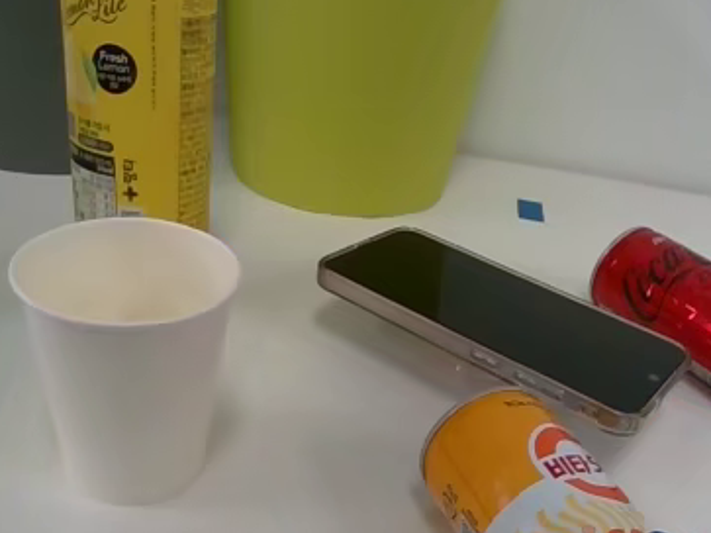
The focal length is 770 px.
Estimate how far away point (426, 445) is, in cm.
27.1
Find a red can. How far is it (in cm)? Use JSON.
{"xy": [706, 316], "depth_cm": 37.1}
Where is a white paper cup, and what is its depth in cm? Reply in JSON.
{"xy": [124, 361], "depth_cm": 22.6}
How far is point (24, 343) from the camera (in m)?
0.342
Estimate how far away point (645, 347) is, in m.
0.335
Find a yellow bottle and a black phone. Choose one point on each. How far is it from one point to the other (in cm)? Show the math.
Yellow bottle: at (138, 46), depth ≈ 30.5 cm
Black phone: at (502, 326), depth ≈ 33.4 cm
Difference in the image plane ≈ 18.7 cm
Depth difference = 33.4 − 30.5 = 2.9 cm
Straight-line distance = √(difference in the image plane² + depth difference²) = √(18.7² + 2.9²) = 18.9 cm
